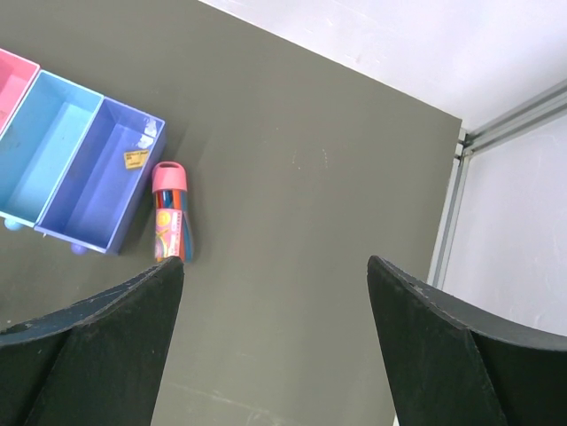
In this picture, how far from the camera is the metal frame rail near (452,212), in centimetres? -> The camera is 58 cm from the metal frame rail near (452,212).
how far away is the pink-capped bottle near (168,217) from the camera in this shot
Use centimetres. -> Around 42 cm.
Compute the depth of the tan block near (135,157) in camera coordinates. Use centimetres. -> That's 45 cm.
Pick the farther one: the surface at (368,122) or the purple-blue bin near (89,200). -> The surface at (368,122) is the farther one.
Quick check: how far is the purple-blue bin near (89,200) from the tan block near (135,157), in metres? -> Around 0.08 m, point to point.
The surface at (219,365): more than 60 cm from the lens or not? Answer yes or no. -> no
